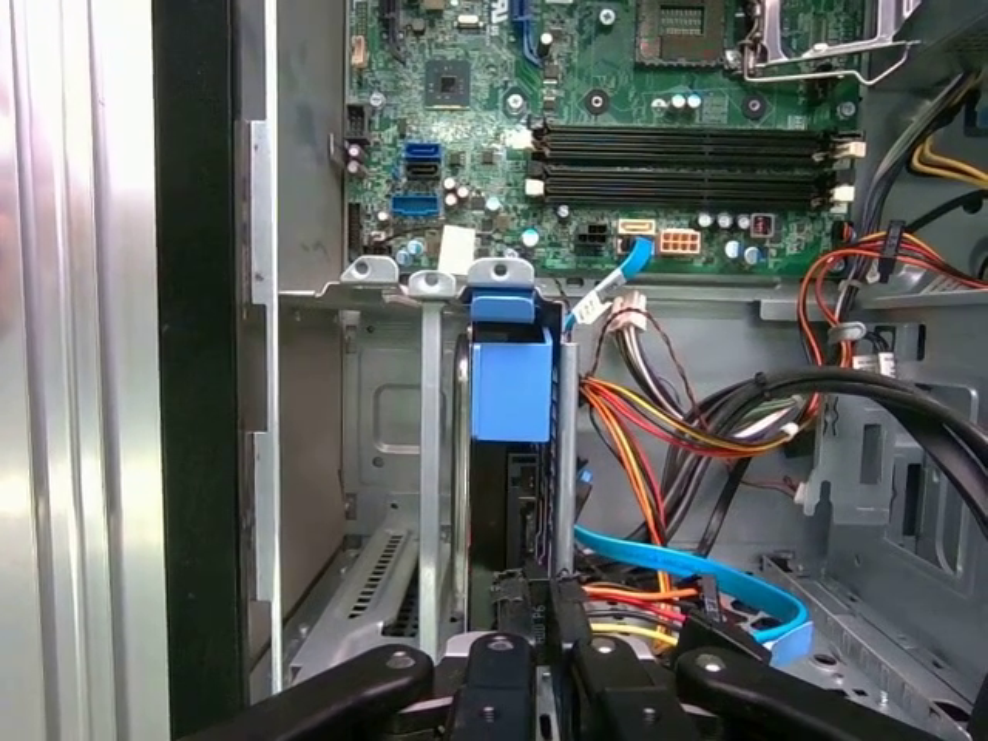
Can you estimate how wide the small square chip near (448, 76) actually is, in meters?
I'd say 0.021 m.
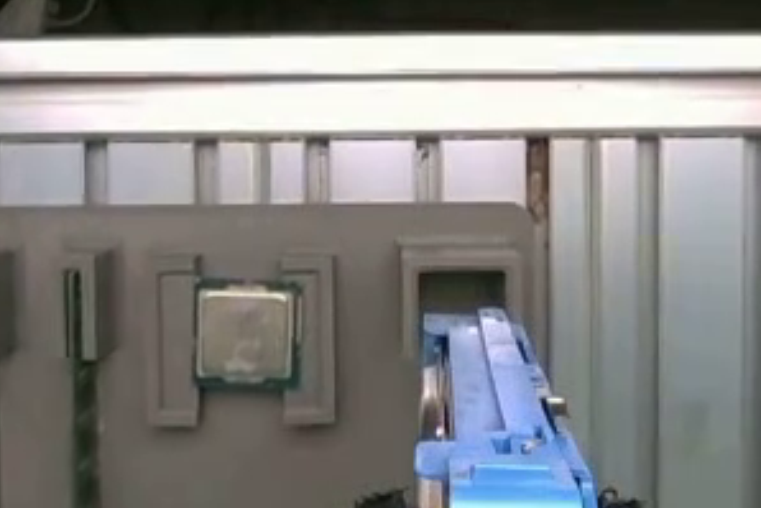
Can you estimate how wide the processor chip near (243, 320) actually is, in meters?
I'd say 0.033 m.
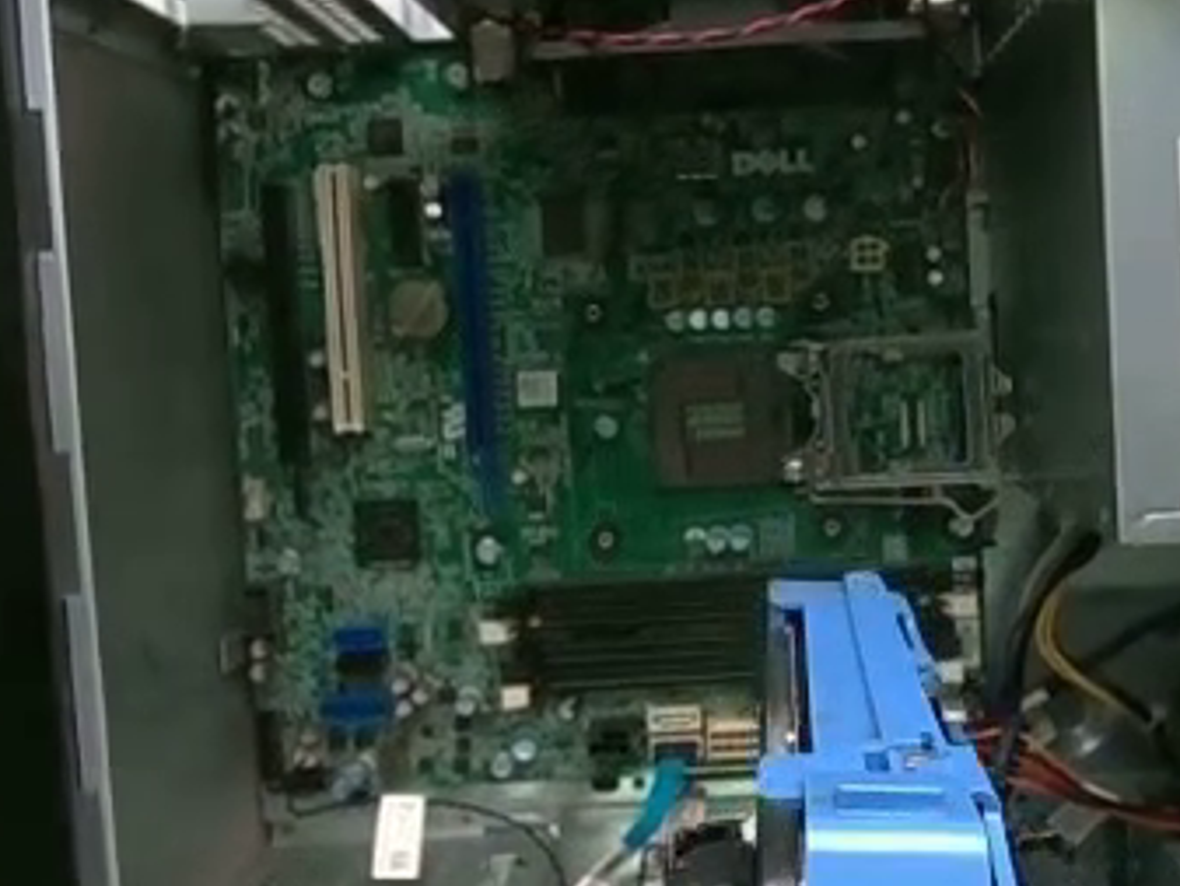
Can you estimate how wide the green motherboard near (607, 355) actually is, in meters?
I'd say 0.245 m.
